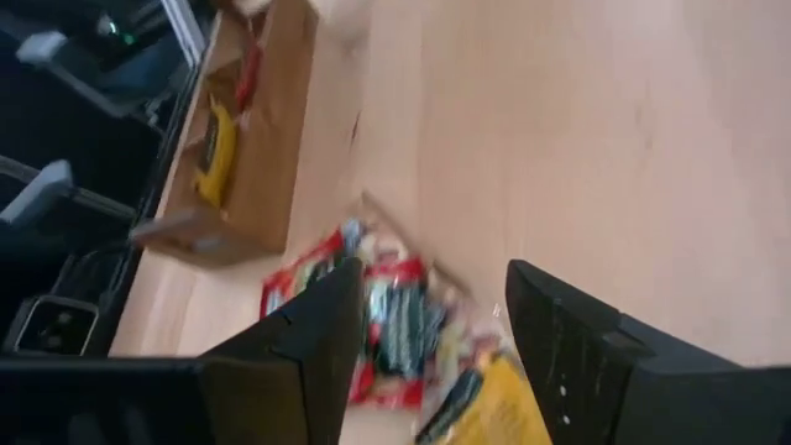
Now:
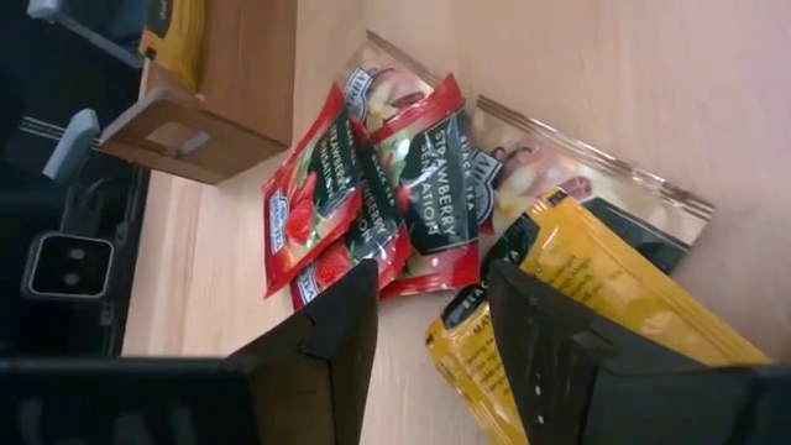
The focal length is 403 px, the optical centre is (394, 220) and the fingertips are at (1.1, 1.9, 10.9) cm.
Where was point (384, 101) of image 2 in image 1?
[370, 247]
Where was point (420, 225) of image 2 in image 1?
[385, 353]
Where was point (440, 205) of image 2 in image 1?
[400, 342]
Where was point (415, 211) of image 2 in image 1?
[382, 344]
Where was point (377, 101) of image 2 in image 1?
[365, 246]
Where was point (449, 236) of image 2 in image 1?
[404, 367]
